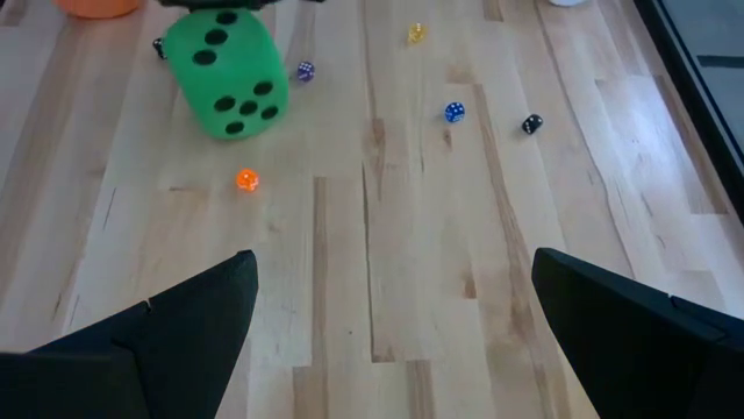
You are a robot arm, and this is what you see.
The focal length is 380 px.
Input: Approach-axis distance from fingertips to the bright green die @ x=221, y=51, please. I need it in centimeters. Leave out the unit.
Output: 20
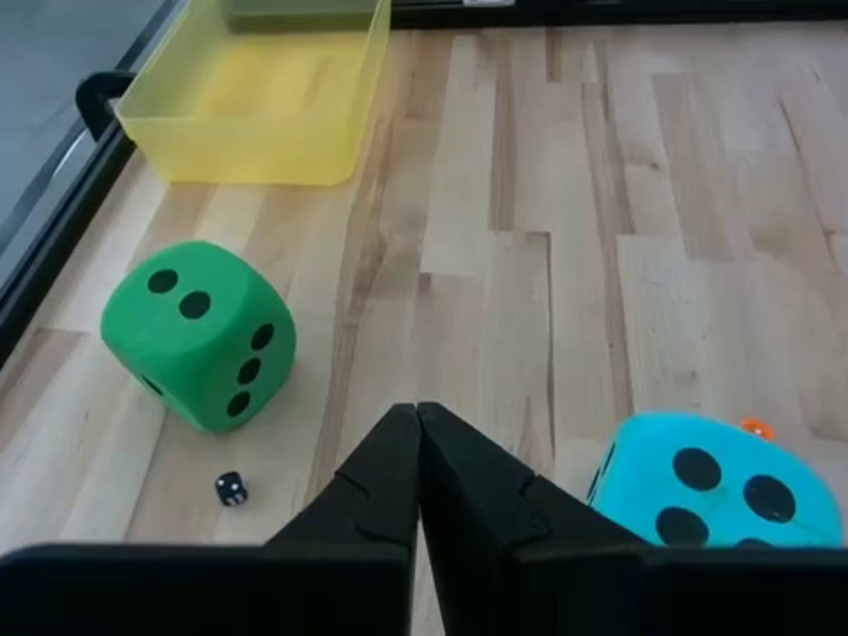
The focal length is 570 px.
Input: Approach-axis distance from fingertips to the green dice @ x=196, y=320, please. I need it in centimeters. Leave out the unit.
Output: 18
